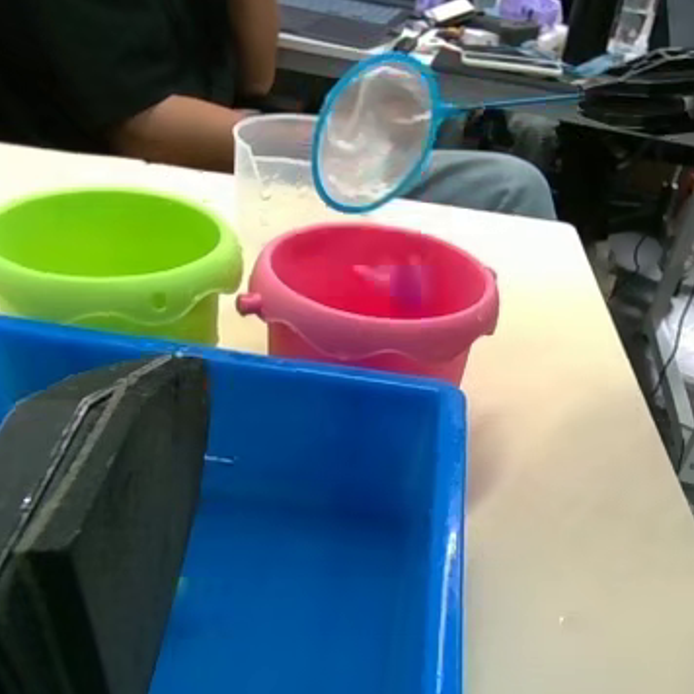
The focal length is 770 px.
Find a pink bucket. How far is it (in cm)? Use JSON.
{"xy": [371, 295], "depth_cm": 40.1}
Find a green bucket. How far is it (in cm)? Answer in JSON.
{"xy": [129, 285], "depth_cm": 31.2}
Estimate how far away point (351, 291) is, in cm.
39.7
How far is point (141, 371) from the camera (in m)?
0.08
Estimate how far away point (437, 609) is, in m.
0.21
